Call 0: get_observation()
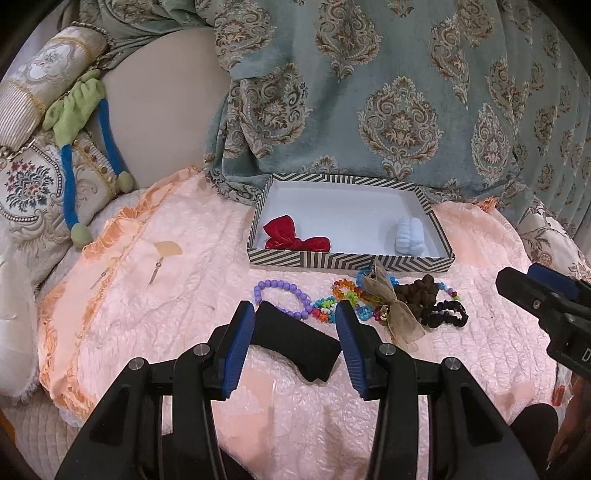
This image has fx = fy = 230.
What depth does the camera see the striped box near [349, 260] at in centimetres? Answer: 31
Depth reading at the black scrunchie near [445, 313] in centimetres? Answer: 25
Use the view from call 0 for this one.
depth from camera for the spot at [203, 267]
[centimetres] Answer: 33
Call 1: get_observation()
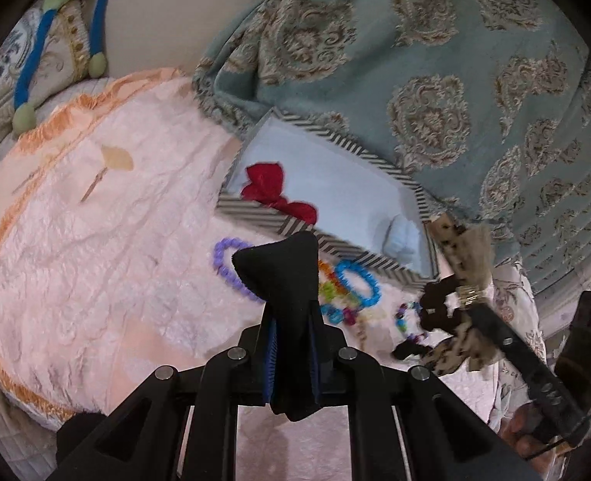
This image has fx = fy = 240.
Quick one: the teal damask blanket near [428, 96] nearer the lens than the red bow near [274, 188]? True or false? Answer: false
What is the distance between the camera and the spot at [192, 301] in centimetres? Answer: 19
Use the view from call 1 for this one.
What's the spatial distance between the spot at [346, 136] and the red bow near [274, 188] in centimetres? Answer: 22
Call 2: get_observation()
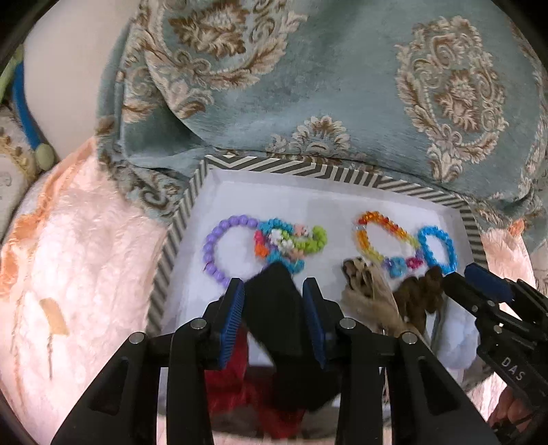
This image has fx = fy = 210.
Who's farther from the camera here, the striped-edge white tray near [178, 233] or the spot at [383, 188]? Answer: spot at [383, 188]
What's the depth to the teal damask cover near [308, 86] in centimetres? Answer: 18
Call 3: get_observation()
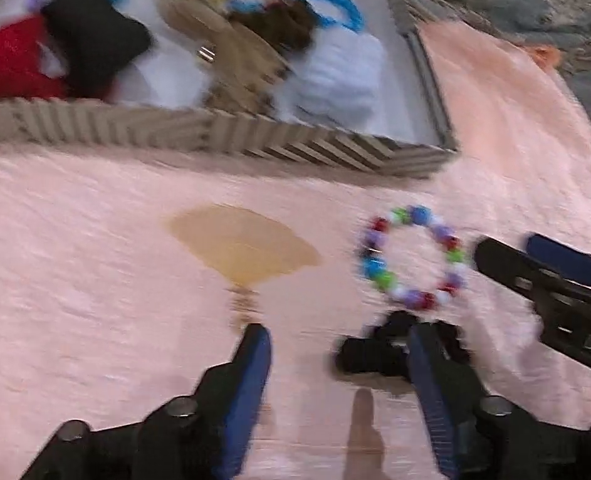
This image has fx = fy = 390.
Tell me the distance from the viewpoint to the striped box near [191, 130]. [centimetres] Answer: 18
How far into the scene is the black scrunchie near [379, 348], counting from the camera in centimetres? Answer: 16
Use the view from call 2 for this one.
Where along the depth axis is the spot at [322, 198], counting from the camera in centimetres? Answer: 21
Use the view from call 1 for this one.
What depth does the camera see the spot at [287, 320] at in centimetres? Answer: 10
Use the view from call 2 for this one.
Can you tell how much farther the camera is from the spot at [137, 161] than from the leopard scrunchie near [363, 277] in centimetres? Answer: 6
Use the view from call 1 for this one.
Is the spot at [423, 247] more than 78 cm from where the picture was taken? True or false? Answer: false
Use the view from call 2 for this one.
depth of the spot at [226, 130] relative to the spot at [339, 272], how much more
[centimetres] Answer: 3
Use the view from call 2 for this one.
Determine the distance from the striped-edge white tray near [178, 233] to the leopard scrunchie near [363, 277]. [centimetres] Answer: 15
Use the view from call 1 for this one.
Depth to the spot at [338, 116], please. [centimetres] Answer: 40
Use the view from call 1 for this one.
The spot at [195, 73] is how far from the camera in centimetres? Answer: 32
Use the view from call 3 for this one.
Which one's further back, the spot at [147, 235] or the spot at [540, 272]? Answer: spot at [147, 235]
